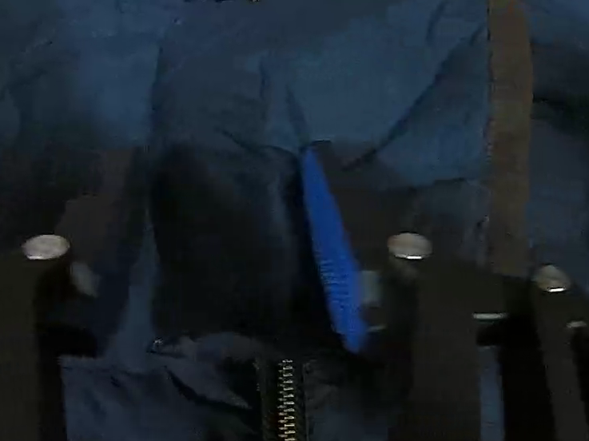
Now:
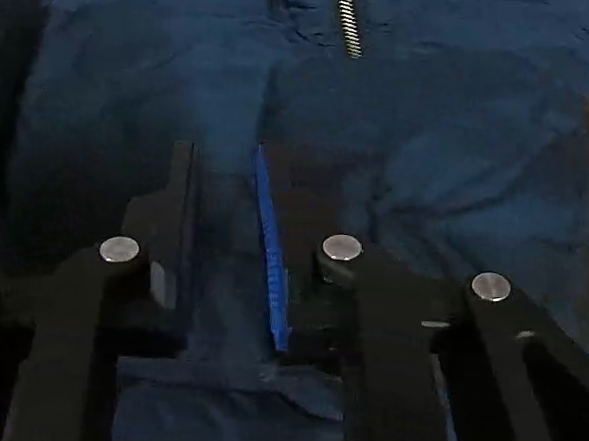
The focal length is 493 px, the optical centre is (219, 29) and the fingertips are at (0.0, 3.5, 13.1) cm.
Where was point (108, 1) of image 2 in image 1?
out of view
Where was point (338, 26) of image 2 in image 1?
out of view
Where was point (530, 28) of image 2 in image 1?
out of view
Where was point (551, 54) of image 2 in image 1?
out of view
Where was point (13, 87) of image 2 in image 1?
out of view
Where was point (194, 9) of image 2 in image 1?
out of view
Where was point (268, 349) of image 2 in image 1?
[166, 330]
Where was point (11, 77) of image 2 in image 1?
out of view
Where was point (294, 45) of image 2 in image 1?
[190, 3]
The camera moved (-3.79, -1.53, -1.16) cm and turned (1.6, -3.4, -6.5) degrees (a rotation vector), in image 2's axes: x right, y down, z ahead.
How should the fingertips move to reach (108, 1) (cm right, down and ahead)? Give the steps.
Match in image 1: out of view, so can't triangulate
Estimated depth ≈ 28.8 cm
Right of the camera = (x − centre x) × depth ÷ focal length = (108 − 219) × 28.8 ÷ 493 = -6.5 cm
Down from the camera = (y − centre y) × depth ÷ focal length = (1 − 29) × 28.8 ÷ 493 = -1.6 cm
From the fingertips = (right, down, depth) − fingertips = (-6.5, -1.6, 28.8) − (0.0, 3.5, 13.1) = (-6.5, -5.1, 15.7) cm
Would closing now pinch that exact spot? no
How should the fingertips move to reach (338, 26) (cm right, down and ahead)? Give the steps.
Match in image 1: out of view, so can't triangulate
Estimated depth ≈ 25.5 cm
Right of the camera ≈ 6.3 cm
Down from the camera ≈ -0.2 cm
From the fingertips = (right, down, depth) − fingertips = (6.3, -0.2, 25.5) − (0.0, 3.5, 13.1) = (6.3, -3.7, 12.4) cm
Would closing now pinch that exact spot? no
